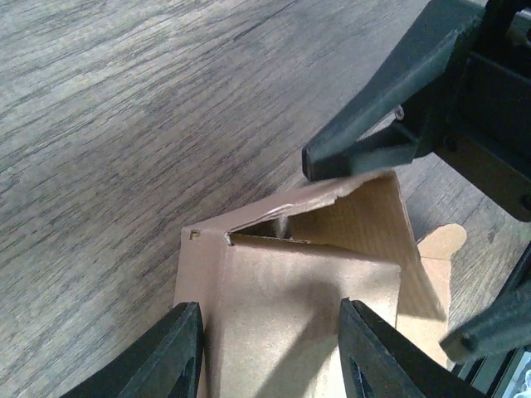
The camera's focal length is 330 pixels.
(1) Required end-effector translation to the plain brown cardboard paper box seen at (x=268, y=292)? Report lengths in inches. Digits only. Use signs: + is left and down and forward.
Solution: (0.0, -0.5, -0.1)
